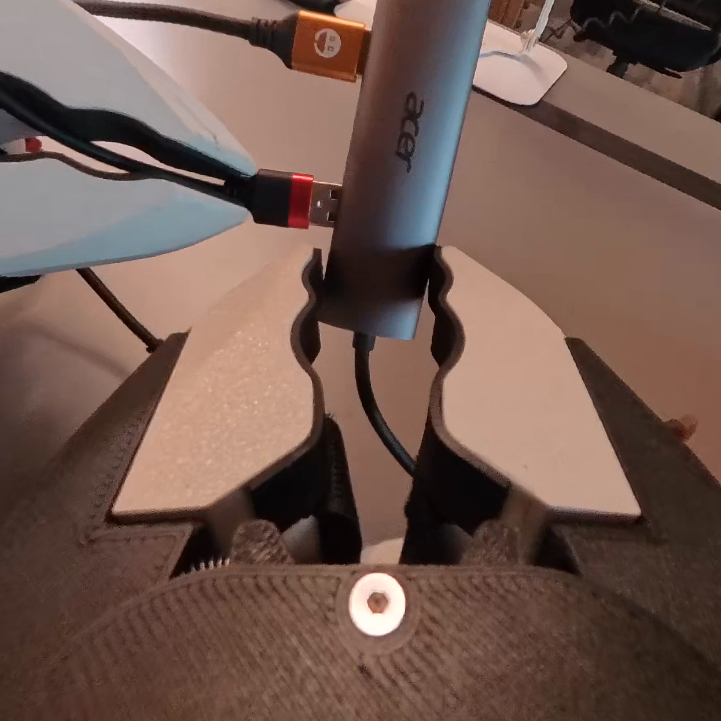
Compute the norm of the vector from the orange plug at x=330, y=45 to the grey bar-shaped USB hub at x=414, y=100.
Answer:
roughly 2.8 cm
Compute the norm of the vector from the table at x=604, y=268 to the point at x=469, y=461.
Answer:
roughly 27.1 cm
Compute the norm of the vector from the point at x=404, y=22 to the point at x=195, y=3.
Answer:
roughly 39.9 cm
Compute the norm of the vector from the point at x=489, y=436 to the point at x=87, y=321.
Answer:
roughly 19.2 cm
